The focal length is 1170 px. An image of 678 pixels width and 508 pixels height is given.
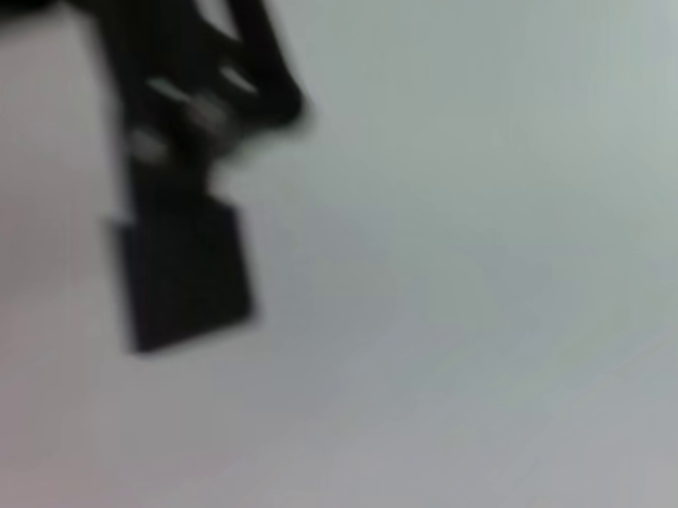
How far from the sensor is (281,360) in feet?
0.969

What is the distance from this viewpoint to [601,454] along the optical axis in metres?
0.278

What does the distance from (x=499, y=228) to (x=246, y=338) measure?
7.0cm

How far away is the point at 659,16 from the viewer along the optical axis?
1.062ft

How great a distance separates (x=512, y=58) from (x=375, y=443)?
11.4 cm

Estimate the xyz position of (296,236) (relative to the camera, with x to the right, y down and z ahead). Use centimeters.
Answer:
(-1.1, -0.5, 30.8)

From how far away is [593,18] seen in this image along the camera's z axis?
0.326 meters

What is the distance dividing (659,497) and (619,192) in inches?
3.10

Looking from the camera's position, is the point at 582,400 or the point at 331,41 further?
the point at 331,41

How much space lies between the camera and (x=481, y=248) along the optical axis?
301 millimetres

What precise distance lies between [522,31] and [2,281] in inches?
6.10

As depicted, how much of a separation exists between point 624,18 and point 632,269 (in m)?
0.077

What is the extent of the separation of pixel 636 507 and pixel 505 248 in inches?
2.79

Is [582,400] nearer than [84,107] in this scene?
Yes

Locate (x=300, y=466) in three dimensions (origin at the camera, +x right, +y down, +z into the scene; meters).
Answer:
(-0.009, 0.050, 0.284)

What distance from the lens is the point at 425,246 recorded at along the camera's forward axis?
0.303 m

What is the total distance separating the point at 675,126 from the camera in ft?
1.015

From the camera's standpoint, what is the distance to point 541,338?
0.290 m

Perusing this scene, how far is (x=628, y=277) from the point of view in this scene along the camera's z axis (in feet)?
0.964

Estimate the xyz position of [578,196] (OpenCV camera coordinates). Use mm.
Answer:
(63, -15, 304)
